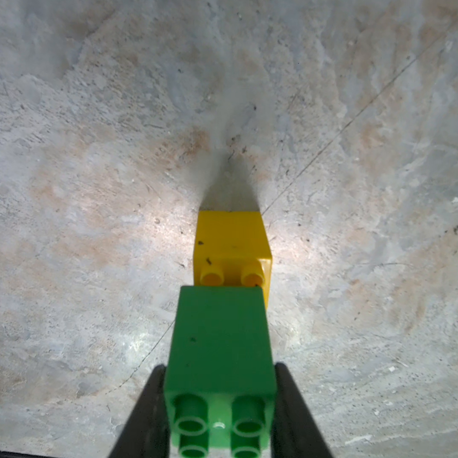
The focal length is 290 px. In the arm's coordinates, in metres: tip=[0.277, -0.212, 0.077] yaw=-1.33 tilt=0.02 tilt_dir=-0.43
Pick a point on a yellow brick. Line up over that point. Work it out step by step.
Yellow brick: at (229, 243)
Where the gripper would land: (220, 375)
Error right in the picture ≈ 0.004 m
Error up in the picture ≈ 0.021 m
Picture right, in the arm's axes = (cos(yaw), sin(yaw)) = (cos(-1.33), sin(-1.33)) = (0.238, -0.971)
Picture up, in the arm's axes = (-sin(yaw), cos(yaw)) = (0.971, 0.238)
Move = error right × picture right + error up × picture up = 0.004 × (0.238, -0.971) + 0.021 × (0.971, 0.238) = (0.021, 0.001) m
Target = tip + move = (0.277, -0.212) + (0.021, 0.001) = (0.298, -0.211) m
Distance to move = √(0.021² + 0.001²) = 0.021 m
Lined up to begin with (within 0.02 m)? 0.021 ≥ 0.02, so no
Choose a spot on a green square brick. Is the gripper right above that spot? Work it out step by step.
Green square brick: at (220, 337)
Where the gripper would land: (220, 375)
Error right in the picture ≈ 0.000 m
Error up in the picture ≈ 0.013 m
Picture right, in the arm's axes = (cos(yaw), sin(yaw)) = (cos(-1.33), sin(-1.33)) = (0.238, -0.971)
Picture up, in the arm's axes = (-sin(yaw), cos(yaw)) = (0.971, 0.238)
Move = error right × picture right + error up × picture up = 0.000 × (0.238, -0.971) + 0.013 × (0.971, 0.238) = (0.013, 0.003) m
Target = tip + move = (0.277, -0.212) + (0.013, 0.003) = (0.290, -0.209) m
Distance to move = √(0.013² + 0.003²) = 0.013 m
Lined up (within 0.02 m)? 0.013 < 0.02, so yes
